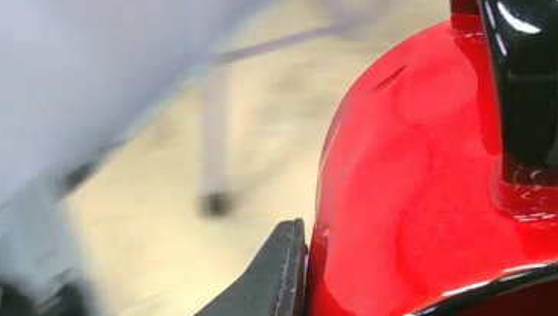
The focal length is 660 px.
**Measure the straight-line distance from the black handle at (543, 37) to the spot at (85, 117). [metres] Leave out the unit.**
0.815

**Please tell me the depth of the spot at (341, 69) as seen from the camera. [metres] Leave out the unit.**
0.654

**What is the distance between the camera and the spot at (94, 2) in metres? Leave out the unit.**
0.763

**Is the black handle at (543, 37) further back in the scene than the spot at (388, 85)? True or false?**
False

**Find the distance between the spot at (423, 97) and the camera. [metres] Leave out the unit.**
0.113

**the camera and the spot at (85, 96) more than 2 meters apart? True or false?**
False

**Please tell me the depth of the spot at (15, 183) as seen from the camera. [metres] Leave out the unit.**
0.852

